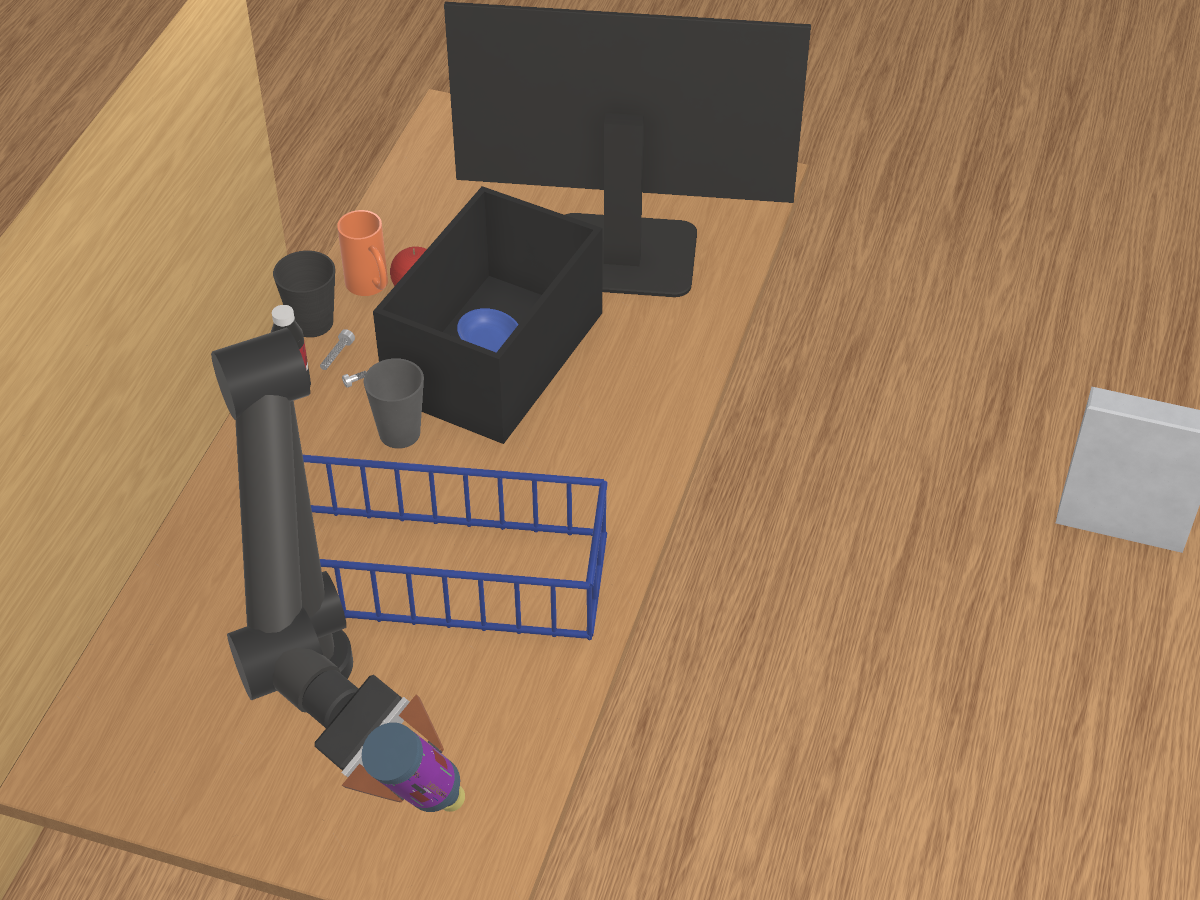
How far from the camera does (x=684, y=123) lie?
2.763 meters

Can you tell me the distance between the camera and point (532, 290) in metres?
2.912

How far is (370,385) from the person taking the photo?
8.736 ft

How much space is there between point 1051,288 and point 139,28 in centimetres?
230.4

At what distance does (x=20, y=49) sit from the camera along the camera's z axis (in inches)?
184.43

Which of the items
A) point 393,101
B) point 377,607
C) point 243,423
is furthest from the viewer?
point 393,101

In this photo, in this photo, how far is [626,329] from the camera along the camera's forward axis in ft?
9.393

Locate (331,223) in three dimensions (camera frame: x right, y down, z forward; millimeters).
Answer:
(-595, -502, 4256)

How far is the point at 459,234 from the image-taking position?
2788 mm

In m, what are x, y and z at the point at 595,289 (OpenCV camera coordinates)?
(-0.007, -0.236, 2.823)

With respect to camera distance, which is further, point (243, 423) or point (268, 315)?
point (268, 315)

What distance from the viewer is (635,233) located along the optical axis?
9.491 feet

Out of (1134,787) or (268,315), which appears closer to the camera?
(1134,787)

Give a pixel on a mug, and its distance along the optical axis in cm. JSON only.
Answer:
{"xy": [362, 252], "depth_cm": 284.6}

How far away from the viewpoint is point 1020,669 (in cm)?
344.7

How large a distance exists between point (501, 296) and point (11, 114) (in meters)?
2.102

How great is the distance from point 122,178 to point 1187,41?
2847 millimetres

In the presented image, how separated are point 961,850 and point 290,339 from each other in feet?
5.548

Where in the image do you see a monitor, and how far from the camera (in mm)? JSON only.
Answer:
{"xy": [628, 118], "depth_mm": 2753}
